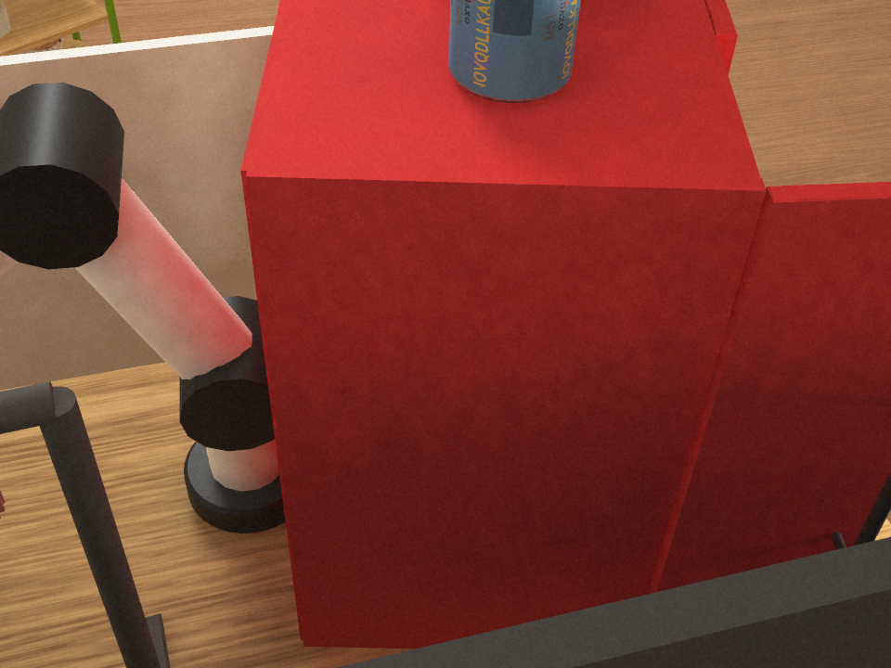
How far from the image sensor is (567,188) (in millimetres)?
590

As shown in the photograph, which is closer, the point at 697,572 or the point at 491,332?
the point at 491,332

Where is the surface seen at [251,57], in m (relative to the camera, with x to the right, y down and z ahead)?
(-0.236, -0.337, 1.344)

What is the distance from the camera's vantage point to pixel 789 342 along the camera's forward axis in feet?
2.183

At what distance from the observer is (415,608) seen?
891mm

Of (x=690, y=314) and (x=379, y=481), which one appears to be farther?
(x=379, y=481)

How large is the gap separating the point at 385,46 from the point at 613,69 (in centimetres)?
14.1

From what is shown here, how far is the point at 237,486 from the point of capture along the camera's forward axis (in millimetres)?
1002

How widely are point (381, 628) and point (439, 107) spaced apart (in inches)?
18.46

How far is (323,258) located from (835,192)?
0.928ft

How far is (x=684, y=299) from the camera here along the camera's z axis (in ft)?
2.121

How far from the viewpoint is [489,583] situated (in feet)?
2.834

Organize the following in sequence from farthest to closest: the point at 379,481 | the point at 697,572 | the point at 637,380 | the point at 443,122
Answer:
the point at 697,572 → the point at 379,481 → the point at 637,380 → the point at 443,122

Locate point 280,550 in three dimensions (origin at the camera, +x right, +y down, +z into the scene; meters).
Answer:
(-0.150, 0.197, 1.003)

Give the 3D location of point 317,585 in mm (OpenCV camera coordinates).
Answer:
(-101, 199, 869)

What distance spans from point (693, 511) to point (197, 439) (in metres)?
0.411

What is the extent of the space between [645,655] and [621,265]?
0.292 meters

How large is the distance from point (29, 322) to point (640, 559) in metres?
1.025

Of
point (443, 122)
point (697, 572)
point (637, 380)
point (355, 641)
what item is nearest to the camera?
point (443, 122)

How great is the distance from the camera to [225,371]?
88.6cm

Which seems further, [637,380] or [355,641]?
[355,641]

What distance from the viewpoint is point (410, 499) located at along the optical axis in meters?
0.787

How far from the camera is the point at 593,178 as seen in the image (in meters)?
0.593
